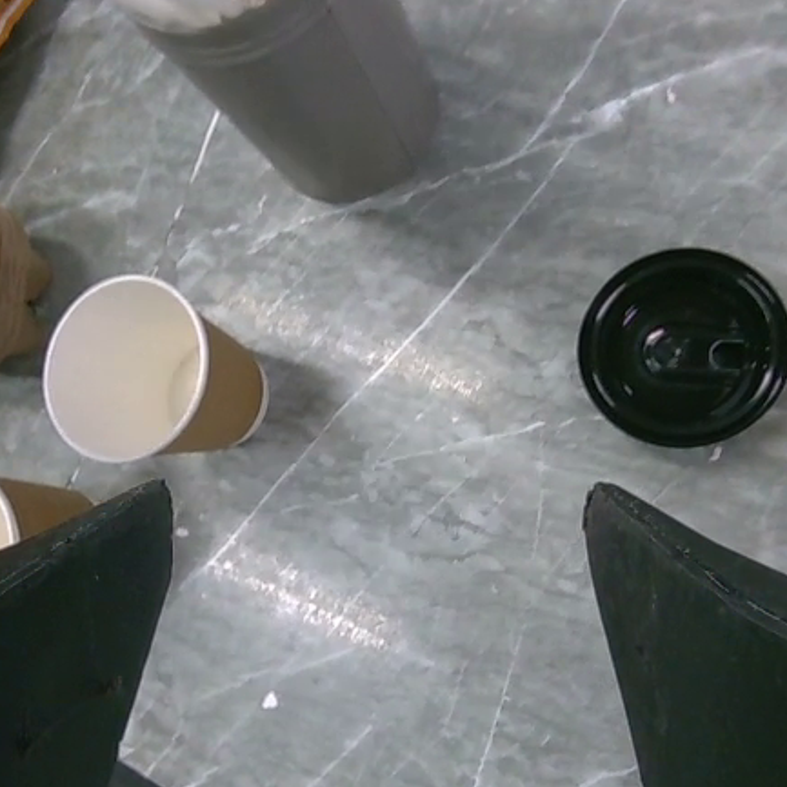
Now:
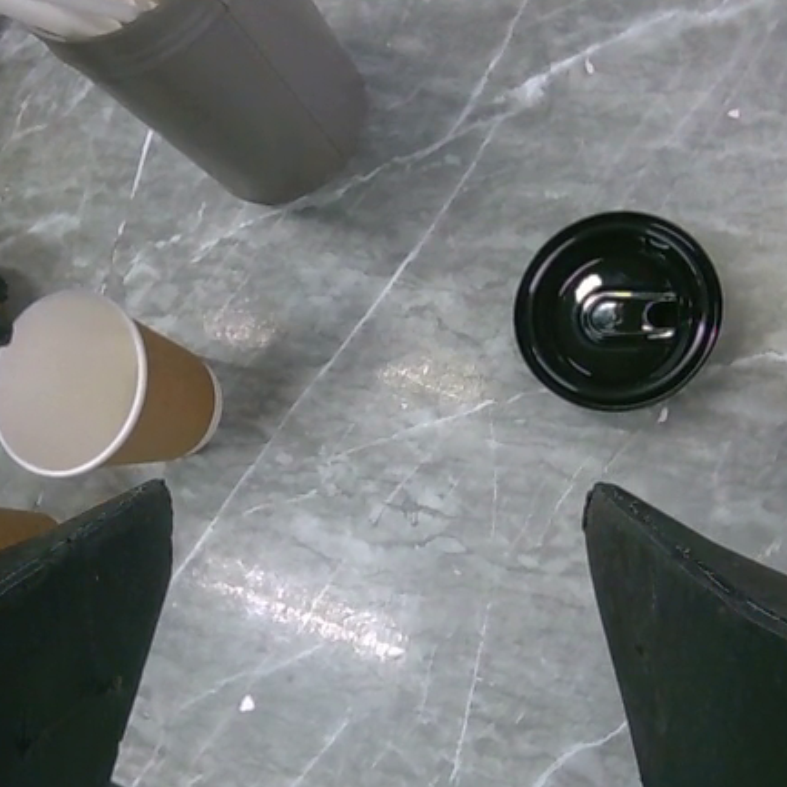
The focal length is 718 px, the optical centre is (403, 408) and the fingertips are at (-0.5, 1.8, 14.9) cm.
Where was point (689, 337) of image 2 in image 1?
[752, 380]
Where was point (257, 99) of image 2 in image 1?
[340, 100]
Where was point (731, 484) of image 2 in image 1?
[779, 529]
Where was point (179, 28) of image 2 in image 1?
[279, 27]
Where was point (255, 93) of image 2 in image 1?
[339, 95]
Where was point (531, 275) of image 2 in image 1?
[599, 303]
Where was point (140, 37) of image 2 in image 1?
[238, 32]
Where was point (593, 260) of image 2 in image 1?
[663, 294]
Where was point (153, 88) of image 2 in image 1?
[240, 81]
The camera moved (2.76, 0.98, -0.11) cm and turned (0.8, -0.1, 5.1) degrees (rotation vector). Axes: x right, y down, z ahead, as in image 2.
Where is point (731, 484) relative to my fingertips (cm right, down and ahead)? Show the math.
Same point in image 1: (779, 529)
Lens distortion: small
With the camera's turn undone = (779, 529) rotated by (-0.8, 0.1, -5.1) degrees = (791, 505)
Disparity in x = 791 - 731 = 60 px
Pixels from centre = 791 - 403 = 388 px
Depth = (focal length × move right - pixels from centre × move ahead) / disparity = (718 × 2.76 - 388 × (-0.11)) / 60 = (1981.68 - (-42.68)) / 60 = 2024.36 / 60 = 33.7 cm
Right of the camera = (x - centre x) × depth / focal length = (731 - 403) × 33.7 / 718 = 15.4 cm
Down from the camera = (y - centre y) × depth / focal length = (484 - 408) × 33.7 / 718 = 3.6 cm
From the fingertips = (right, down, depth) - fingertips = (15.4, 3.6, 33.7) - (-0.5, 1.8, 14.9) = (15.9, 1.8, 18.8) cm
Between the fingers? no
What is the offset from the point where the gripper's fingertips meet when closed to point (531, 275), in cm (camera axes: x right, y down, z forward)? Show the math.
Same point in image 1: (599, 303)
Lens distortion: small
With the camera's turn undone = (599, 303) rotated by (-0.8, 0.1, -5.1) degrees = (590, 296)
Disparity in x = 590 - 531 = 59 px
Pixels from centre = 590 - 403 = 187 px
Depth = (focal length × move right - pixels from centre × move ahead) / disparity = (718 × 2.76 - 187 × (-0.11)) / 59 = (1981.68 - (-20.57)) / 59 = 2002.25 / 59 = 33.9 cm
Right of the camera = (x - centre x) × depth / focal length = (531 - 403) × 33.9 / 718 = 6.0 cm
Down from the camera = (y - centre y) × depth / focal length = (275 - 408) × 33.9 / 718 = -6.3 cm
From the fingertips = (right, down, depth) - fingertips = (6.0, -6.3, 33.9) - (-0.5, 1.8, 14.9) = (6.5, -8.1, 19.0) cm
Between the fingers? no
